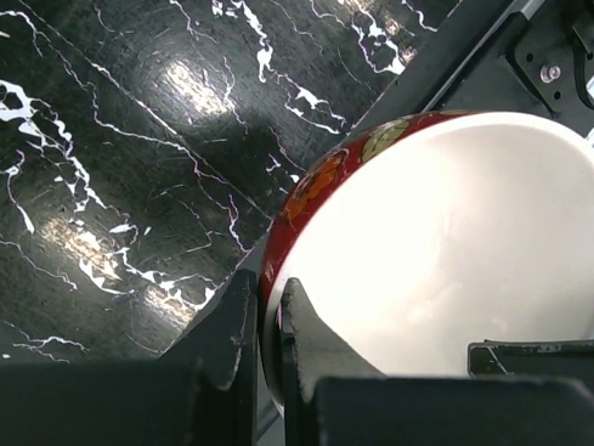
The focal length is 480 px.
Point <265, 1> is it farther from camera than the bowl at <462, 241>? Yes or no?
yes

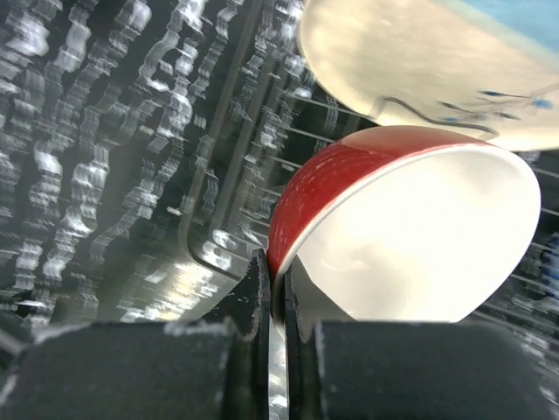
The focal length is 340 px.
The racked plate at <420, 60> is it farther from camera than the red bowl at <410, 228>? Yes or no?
yes

